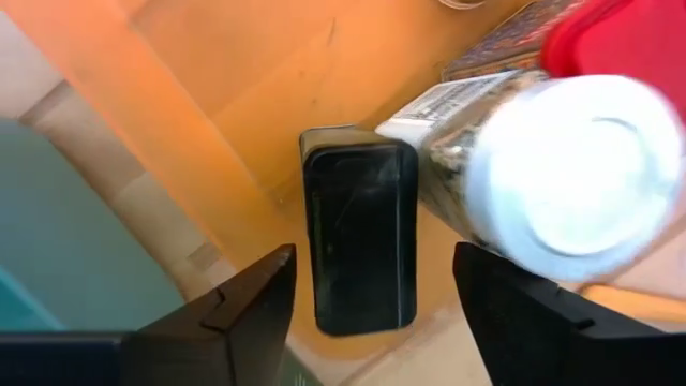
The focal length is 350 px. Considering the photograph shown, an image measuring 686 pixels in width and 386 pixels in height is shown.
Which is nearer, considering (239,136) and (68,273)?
(68,273)

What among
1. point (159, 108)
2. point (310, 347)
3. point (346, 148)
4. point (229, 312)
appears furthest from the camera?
point (310, 347)

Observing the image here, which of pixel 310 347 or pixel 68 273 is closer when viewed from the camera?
pixel 68 273

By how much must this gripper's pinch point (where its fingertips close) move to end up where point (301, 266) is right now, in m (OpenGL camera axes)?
(-0.034, -0.018, -0.076)

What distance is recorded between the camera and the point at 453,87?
0.129m

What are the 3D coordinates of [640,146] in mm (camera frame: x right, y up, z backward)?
(61, 10, -71)

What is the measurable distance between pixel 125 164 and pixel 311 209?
0.118 m

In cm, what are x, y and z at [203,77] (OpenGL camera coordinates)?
(-6.5, 5.4, -15.7)

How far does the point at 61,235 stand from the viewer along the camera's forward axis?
11.7 cm

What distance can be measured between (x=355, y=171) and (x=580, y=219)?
53 mm

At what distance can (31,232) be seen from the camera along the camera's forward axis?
4.13 inches

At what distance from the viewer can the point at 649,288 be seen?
0.723ft

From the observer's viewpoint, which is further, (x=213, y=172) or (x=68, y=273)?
(x=213, y=172)

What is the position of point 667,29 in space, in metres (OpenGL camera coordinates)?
(0.087, 0.045, -0.094)

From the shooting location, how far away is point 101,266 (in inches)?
4.98

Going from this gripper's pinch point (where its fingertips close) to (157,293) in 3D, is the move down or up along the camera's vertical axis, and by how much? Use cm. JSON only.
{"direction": "down", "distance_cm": 2.4}

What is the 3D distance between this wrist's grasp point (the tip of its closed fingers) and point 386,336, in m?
0.114

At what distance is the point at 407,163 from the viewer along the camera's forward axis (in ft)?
0.310

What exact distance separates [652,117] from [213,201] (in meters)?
0.164

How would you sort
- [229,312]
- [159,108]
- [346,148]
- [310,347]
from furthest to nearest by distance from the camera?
[310,347] → [159,108] → [346,148] → [229,312]

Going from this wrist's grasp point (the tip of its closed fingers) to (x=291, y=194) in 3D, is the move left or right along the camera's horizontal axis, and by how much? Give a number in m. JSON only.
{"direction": "left", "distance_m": 0.038}

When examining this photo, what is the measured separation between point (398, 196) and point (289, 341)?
5.44 inches

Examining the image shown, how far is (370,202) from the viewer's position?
9.5 centimetres

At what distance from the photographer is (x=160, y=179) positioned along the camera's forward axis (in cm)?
16.6

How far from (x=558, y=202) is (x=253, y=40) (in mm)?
140

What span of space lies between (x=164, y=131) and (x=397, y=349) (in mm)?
174

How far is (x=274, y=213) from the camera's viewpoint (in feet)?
0.581
